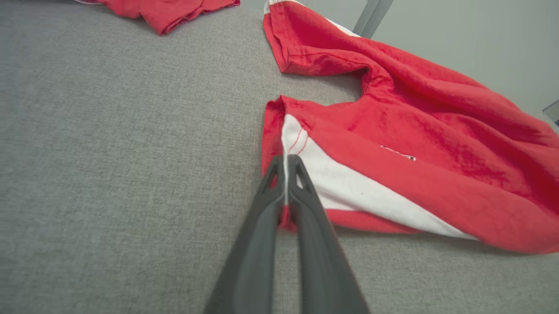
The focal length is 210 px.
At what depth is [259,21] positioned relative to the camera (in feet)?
0.912

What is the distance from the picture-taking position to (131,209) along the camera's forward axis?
0.363 ft

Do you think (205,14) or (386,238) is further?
(205,14)

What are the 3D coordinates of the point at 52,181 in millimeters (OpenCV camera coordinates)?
(-122, 18, 107)

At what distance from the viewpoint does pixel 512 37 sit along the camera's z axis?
66.0 cm

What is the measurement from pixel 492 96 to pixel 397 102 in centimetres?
10.2

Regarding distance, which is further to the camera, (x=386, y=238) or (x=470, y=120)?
(x=470, y=120)

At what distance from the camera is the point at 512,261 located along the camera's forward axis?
160mm

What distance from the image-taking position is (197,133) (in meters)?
0.146

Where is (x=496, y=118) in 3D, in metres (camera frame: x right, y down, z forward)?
(0.209, -0.029, 0.199)

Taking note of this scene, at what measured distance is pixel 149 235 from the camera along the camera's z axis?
10.7cm

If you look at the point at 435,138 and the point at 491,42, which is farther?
the point at 491,42

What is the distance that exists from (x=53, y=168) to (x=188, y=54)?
13.3cm

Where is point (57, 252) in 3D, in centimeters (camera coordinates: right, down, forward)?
(-10.4, 4.9, 9.3)

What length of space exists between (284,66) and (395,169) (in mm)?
139

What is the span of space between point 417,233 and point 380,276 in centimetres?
4.6

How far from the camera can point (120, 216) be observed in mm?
108

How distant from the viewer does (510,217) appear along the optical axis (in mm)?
147

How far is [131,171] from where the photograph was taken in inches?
4.76

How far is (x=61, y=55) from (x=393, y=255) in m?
0.282

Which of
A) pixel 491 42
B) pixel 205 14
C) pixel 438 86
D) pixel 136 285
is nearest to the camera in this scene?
pixel 136 285

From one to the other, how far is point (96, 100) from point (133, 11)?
0.111 meters

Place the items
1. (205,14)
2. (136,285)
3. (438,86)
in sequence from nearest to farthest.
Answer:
1. (136,285)
2. (438,86)
3. (205,14)
